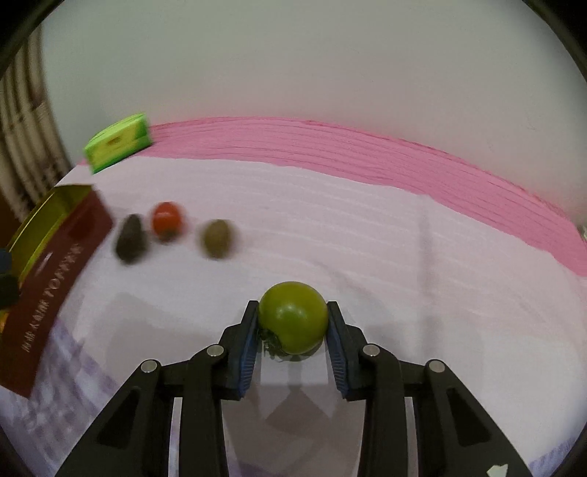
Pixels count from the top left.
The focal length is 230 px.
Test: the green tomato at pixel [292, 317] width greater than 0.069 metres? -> No
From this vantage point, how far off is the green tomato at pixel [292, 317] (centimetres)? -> It's 9.1 centimetres away.
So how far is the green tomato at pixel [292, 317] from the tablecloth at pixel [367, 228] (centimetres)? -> I'd say 10.9 centimetres.
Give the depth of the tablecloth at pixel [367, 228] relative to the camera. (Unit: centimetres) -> Depth: 17.2 centimetres.
